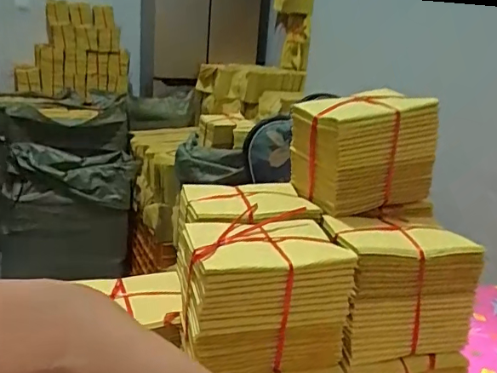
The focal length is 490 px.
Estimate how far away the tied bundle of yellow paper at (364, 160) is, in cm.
68.0
